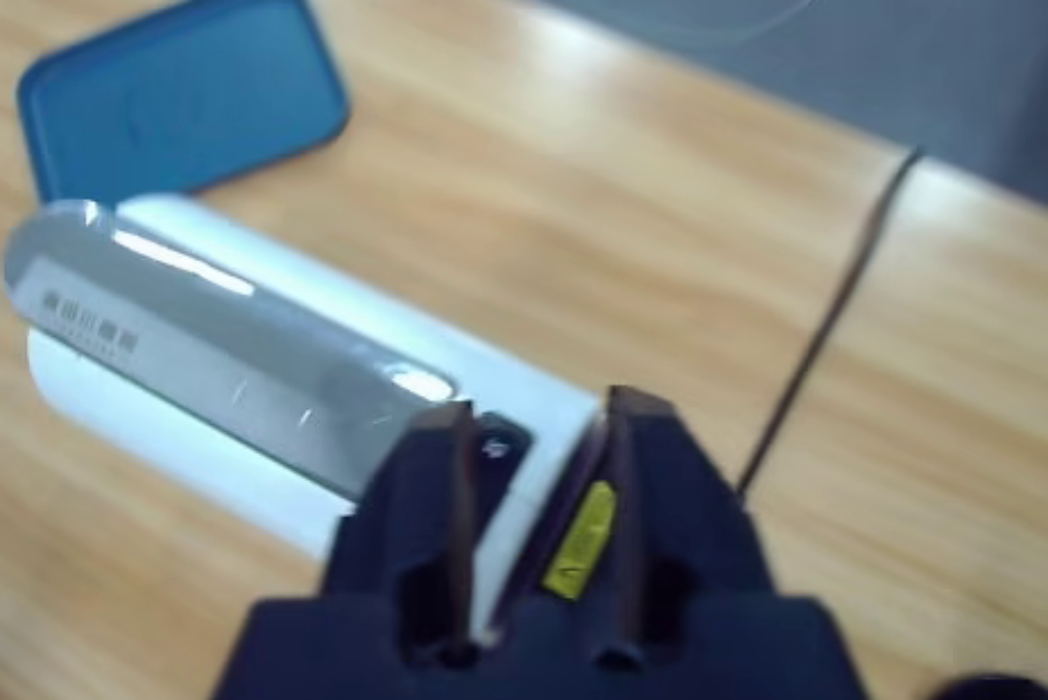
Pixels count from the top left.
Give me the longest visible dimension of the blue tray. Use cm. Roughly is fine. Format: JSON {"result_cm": 24}
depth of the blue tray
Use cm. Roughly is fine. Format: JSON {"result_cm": 52}
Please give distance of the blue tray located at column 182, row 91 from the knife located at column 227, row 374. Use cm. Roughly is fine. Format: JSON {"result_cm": 42}
